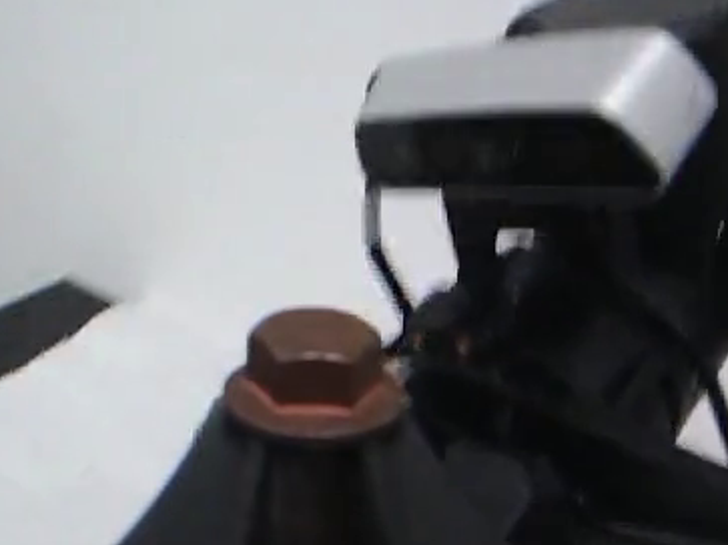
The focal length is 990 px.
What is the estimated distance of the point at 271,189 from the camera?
75.3cm

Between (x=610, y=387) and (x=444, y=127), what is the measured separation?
66 mm

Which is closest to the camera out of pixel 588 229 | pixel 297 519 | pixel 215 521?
pixel 215 521

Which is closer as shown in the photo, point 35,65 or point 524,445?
point 524,445

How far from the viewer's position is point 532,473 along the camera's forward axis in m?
0.191

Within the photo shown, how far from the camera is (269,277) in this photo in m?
0.787

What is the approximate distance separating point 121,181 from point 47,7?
0.154 metres

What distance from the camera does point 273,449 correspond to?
4.12 inches

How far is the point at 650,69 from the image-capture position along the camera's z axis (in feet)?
0.663

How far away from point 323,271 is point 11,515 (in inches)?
11.08

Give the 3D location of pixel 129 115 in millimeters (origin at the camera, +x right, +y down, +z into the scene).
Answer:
(-190, -127, 782)

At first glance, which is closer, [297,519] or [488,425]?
[297,519]

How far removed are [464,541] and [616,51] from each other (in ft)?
0.465

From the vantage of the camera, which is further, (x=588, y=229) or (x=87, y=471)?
(x=87, y=471)

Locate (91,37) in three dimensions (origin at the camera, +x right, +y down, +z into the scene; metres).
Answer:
(-0.217, -0.188, 0.766)

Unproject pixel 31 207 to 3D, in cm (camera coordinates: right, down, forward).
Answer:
(-29.4, -5.7, 85.4)

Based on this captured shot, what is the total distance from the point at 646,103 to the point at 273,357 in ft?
0.395

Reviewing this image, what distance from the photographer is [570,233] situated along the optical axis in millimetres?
234

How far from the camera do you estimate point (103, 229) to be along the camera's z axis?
0.838 meters

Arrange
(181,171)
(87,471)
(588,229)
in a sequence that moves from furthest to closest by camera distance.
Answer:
(181,171)
(87,471)
(588,229)

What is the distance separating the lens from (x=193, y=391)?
0.805 metres

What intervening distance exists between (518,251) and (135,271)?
640 millimetres

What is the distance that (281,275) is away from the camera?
0.780 metres
